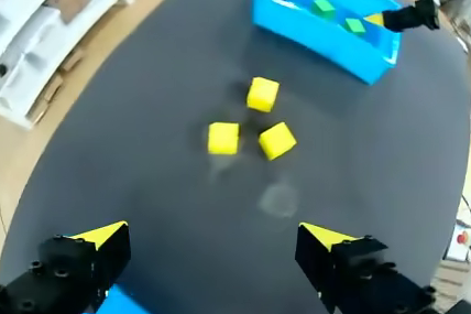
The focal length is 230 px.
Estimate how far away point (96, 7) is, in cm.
120.3
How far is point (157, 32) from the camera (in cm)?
36.3
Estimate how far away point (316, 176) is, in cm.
27.3
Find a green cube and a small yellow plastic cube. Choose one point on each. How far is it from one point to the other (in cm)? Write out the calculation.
Green cube: pixel (322, 7), depth ≈ 30.3 cm
Small yellow plastic cube: pixel (221, 131), depth ≈ 27.1 cm
Difference across the image ≈ 27.0 cm
Depth difference = 30.3 - 27.1 = 3.2 cm
Distance = √(difference across the image² + depth difference²) = √(27.0² + 3.2²) = 27.2 cm
